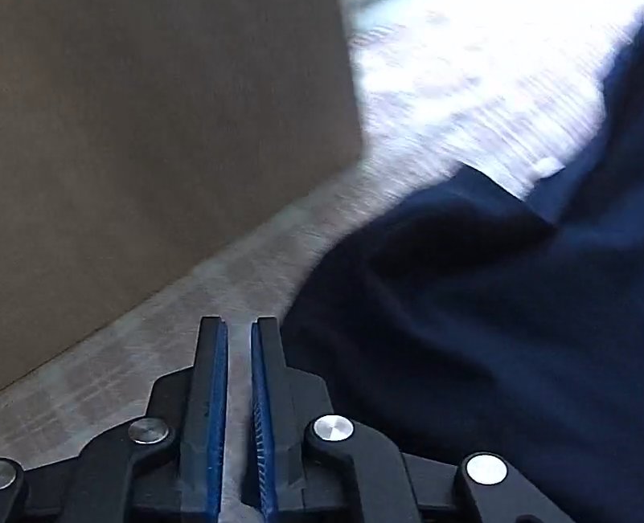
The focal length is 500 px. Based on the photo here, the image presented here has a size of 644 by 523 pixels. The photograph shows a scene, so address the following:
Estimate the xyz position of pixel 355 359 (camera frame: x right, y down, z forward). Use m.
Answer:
(0.015, 0.041, 0.204)

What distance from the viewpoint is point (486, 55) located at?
273 millimetres

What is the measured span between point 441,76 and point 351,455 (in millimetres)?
246

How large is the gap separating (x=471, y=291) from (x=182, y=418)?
15.6cm

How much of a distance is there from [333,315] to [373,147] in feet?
0.313

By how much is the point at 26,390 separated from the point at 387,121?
0.243 m

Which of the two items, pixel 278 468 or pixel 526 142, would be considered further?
pixel 526 142

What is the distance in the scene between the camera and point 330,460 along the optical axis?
7.6 centimetres

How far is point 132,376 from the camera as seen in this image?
0.223m

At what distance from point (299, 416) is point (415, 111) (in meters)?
0.213

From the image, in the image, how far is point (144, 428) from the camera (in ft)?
0.253

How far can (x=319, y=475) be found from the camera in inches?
2.97

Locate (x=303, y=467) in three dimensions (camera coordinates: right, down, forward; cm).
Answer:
(-0.2, 3.4, 7.7)

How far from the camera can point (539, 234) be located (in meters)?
0.214

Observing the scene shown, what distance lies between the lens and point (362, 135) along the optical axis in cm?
24.3

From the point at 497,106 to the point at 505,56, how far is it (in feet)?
0.135

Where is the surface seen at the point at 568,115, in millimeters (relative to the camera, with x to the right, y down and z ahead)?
(145, -77, 252)

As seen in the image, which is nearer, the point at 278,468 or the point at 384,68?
the point at 278,468

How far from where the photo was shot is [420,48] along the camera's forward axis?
0.278 metres

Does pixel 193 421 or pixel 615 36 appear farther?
pixel 615 36

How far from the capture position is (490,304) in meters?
0.209
